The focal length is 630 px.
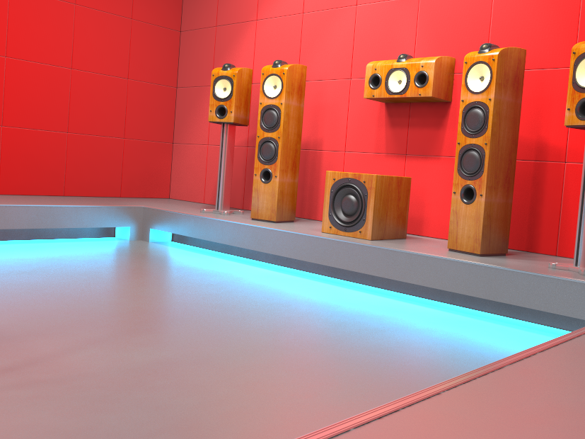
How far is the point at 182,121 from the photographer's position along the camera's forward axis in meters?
5.58

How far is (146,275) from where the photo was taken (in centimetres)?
326

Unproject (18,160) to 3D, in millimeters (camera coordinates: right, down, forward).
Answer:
(-2041, -441, 4702)

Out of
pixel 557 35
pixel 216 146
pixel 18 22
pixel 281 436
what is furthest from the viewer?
pixel 216 146

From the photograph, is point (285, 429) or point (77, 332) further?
point (77, 332)

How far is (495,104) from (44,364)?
2.27m

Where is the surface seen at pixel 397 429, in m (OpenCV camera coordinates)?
(0.15, 0.30, 0.89)

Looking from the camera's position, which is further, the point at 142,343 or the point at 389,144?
the point at 389,144

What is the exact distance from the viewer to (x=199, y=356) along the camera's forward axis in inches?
78.0

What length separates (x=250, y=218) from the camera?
4257 mm

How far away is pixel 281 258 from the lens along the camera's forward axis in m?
3.91

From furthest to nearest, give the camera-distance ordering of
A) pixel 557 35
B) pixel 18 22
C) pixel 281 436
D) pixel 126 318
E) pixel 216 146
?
pixel 216 146, pixel 18 22, pixel 557 35, pixel 126 318, pixel 281 436

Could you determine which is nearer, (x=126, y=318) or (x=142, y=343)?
(x=142, y=343)

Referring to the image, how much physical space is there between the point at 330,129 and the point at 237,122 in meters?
0.66

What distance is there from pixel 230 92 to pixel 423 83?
1.36 metres

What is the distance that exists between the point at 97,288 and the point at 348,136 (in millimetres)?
2098

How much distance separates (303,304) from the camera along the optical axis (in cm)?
285

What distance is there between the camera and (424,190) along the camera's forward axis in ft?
12.7

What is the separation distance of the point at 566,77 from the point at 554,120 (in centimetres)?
23

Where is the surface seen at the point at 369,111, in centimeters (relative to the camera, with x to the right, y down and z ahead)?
(52, -72, 416)

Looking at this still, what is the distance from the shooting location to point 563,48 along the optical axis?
129 inches

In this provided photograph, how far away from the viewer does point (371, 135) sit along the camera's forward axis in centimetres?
415

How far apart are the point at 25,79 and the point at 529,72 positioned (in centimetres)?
353
